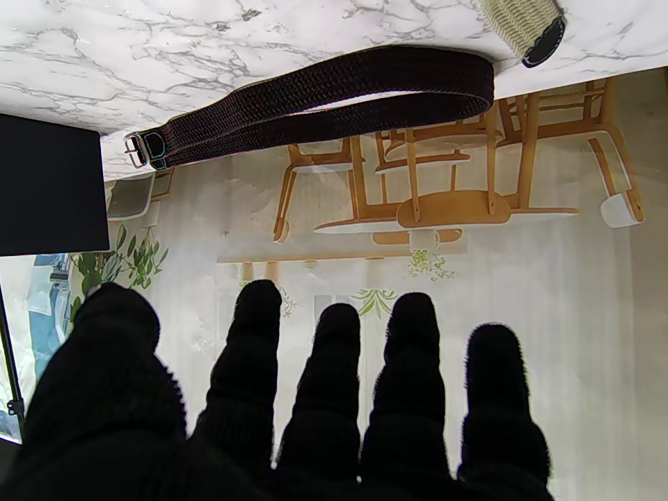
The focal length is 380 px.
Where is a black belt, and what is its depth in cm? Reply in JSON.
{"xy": [254, 120], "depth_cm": 36.6}
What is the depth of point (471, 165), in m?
0.633
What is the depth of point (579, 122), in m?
0.578
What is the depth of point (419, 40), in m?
0.281
